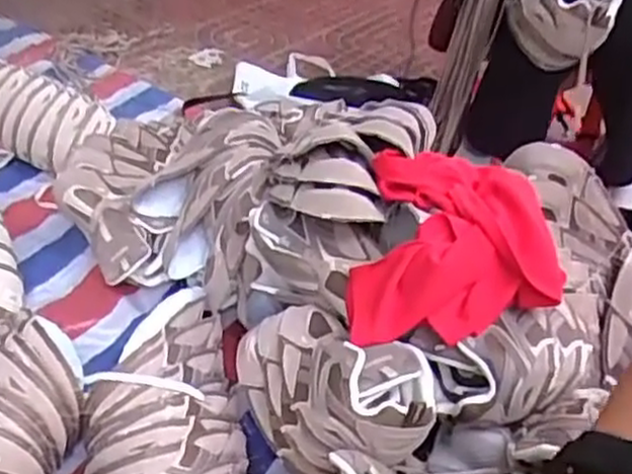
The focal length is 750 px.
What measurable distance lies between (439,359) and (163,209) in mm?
482

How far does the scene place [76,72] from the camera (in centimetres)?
164.7

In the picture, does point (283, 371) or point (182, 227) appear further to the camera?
point (182, 227)

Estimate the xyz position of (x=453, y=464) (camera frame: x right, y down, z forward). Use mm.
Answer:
(154, 255, 834)

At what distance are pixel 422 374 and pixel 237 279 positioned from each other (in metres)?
0.332

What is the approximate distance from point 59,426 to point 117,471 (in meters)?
0.117

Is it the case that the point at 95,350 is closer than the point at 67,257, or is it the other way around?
the point at 95,350

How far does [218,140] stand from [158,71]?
73.0 cm

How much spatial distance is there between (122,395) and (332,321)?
0.256m

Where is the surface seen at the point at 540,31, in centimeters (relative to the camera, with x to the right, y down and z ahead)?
(31.5, -28.8, 107.3)

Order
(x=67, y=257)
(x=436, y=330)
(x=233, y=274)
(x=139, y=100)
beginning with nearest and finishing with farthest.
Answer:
(x=436, y=330), (x=233, y=274), (x=67, y=257), (x=139, y=100)

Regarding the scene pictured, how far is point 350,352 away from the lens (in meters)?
0.769

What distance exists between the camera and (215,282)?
1.004 meters

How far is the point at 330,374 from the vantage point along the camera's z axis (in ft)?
2.492

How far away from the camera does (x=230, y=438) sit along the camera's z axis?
2.869 ft

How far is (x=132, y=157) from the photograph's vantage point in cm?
115.7

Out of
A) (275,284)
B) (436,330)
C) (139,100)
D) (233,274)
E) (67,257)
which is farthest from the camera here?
(139,100)

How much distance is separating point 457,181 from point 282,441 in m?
0.355

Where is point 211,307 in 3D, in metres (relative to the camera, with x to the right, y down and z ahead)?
(-0.145, 0.097, 1.026)

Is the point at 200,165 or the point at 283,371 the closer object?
the point at 283,371

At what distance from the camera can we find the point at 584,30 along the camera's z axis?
107.5 cm

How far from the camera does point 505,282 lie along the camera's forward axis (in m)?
0.794

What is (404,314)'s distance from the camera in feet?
2.633
